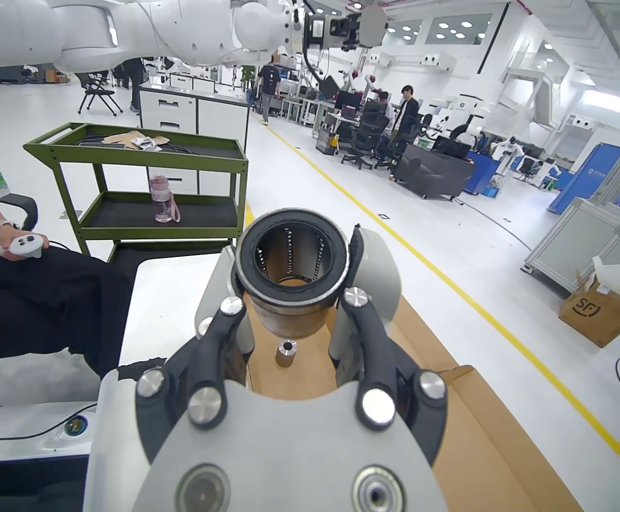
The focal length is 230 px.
Point to the green cart. It may not be in the frame, in which case answer 'NOT_FOUND'.
<139, 160>
Find a bushing and give the pixel. It may not be in the frame, in which case answer 'NOT_FOUND'.
<286, 352>
